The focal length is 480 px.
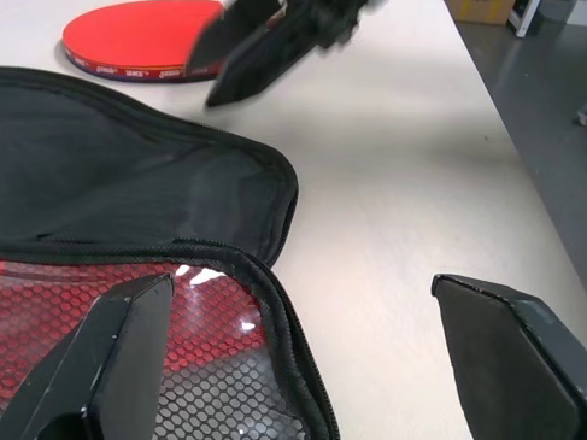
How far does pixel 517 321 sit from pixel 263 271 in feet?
0.432

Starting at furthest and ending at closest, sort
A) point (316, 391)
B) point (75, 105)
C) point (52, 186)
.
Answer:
point (75, 105), point (52, 186), point (316, 391)

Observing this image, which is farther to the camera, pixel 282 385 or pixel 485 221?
pixel 485 221

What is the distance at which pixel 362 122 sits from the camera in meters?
0.339

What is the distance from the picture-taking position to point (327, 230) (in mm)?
246

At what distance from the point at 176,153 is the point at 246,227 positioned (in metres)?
0.079

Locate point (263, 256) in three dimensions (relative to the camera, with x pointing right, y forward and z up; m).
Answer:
(-0.014, 0.223, -0.017)

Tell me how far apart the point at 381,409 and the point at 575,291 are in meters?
0.126

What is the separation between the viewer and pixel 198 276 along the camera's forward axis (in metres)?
0.192

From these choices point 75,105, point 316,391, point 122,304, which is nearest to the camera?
point 122,304

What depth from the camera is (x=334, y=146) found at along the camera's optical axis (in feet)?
1.017

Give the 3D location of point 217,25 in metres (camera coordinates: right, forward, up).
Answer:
(-0.046, 0.291, 0.117)

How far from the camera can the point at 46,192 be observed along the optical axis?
0.246 m

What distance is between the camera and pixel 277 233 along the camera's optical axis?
23.8cm

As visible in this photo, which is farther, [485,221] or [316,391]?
[485,221]

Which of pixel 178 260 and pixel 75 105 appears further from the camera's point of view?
pixel 75 105

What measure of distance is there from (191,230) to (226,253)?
0.120 ft

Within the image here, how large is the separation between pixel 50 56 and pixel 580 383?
435 mm

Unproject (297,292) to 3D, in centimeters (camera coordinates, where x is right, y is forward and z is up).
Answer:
(0.1, 21.1, -3.2)

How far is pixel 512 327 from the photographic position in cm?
7.5

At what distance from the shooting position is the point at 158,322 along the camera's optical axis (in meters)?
0.089

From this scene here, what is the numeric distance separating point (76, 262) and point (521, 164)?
0.275 m

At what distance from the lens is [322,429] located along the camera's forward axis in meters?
0.154
